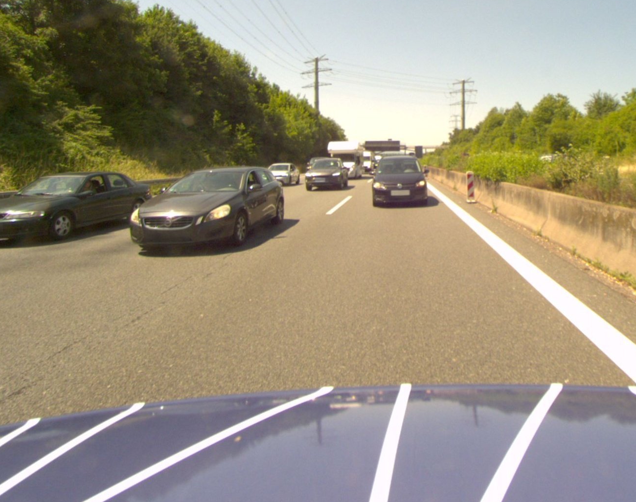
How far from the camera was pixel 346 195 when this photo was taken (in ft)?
66.9

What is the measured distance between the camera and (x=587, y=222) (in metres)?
5.89

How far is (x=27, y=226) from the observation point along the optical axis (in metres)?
10.1

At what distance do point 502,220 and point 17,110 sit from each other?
25.8 metres

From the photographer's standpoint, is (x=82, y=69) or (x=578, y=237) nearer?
(x=578, y=237)

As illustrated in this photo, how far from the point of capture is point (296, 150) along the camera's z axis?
6662 centimetres

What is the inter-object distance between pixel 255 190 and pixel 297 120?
193ft

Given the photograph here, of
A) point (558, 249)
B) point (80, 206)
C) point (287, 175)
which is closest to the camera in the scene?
point (558, 249)

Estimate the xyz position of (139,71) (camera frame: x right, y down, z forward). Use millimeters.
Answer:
(-13816, -14322, 36629)

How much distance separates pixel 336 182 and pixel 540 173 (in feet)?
44.3

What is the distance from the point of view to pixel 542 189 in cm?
855

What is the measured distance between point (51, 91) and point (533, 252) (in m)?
31.1

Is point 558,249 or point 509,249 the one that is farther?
point 509,249

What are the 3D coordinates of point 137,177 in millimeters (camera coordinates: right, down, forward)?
(-9590, -4241, 26669)

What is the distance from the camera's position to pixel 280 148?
64.1 meters

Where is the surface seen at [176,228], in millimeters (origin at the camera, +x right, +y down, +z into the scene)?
(-2196, -436, 7894)

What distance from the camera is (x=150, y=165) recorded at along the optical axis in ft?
99.2

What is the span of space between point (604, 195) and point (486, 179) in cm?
684

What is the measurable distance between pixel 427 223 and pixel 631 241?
650 cm

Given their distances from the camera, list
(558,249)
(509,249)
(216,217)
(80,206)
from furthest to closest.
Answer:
(80,206) > (216,217) > (509,249) > (558,249)

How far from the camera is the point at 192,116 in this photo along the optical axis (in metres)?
44.7

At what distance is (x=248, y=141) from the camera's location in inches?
1960
